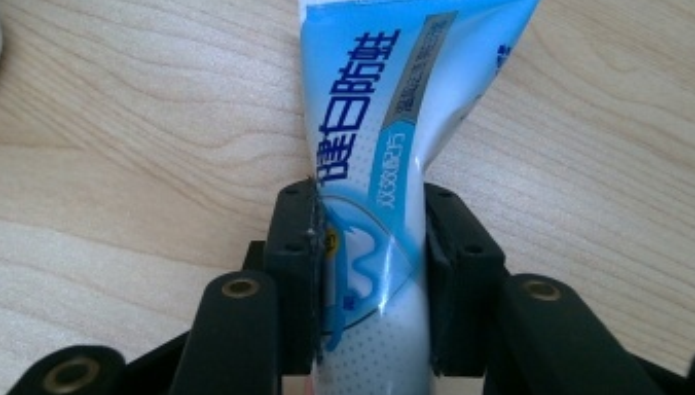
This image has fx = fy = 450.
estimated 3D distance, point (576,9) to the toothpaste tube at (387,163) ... 10.3 centimeters.
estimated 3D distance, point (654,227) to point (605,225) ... 1.6 centimeters.
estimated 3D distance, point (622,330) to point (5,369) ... 16.5 centimeters.
